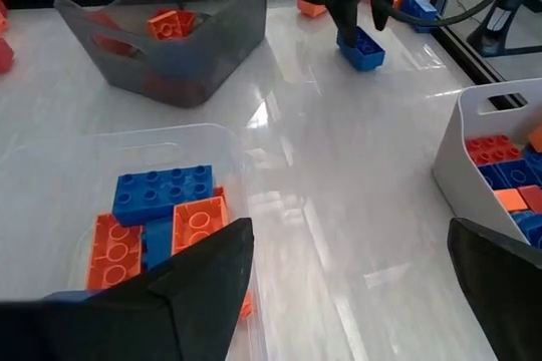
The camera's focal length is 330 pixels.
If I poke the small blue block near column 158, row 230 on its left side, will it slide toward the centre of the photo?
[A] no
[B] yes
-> B
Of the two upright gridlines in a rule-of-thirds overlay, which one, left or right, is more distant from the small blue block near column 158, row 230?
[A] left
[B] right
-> B
